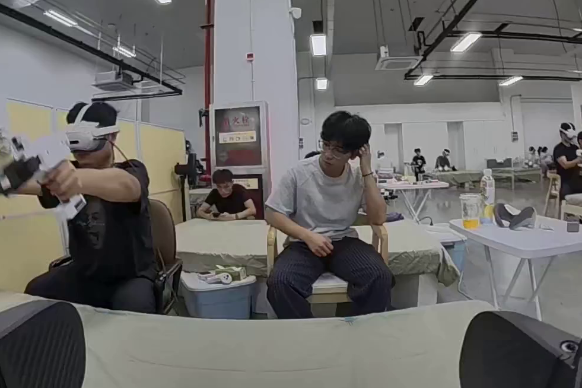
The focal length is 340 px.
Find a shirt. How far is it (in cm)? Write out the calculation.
Pixel: (319, 202)
Opposite edges: (282, 176), (357, 210)
Apparent size = sqrt((357 - 282)^2 + (210 - 176)^2) = 82 px
True size ≈ 40.0 cm
Distance = focal length * true size / apparent size = 340 * 40.0 / 82 = 165.9 cm
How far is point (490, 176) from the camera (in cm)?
115.2
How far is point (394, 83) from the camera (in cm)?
982.6
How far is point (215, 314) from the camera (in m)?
1.71
